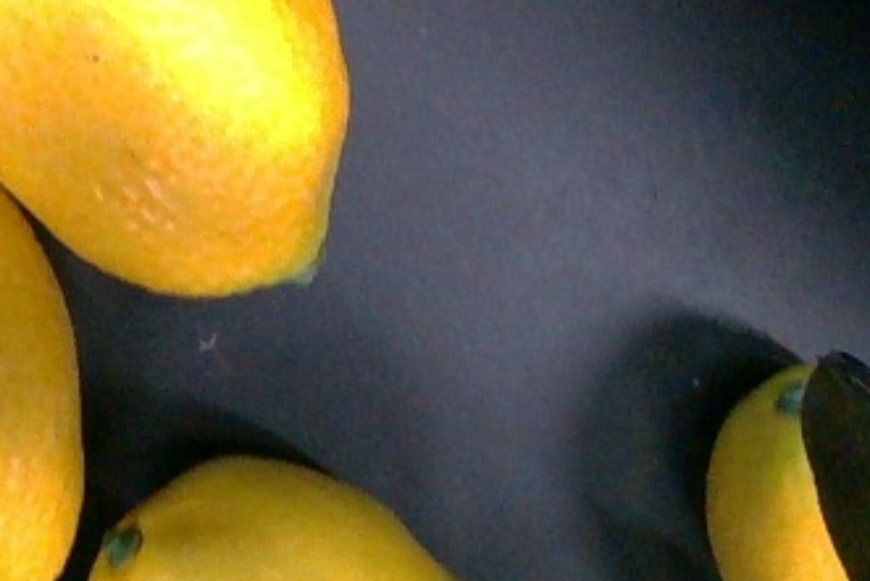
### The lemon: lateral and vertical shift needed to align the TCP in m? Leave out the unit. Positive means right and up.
(-0.028, +0.021)

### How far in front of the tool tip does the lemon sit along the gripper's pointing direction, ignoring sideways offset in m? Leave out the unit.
0.038

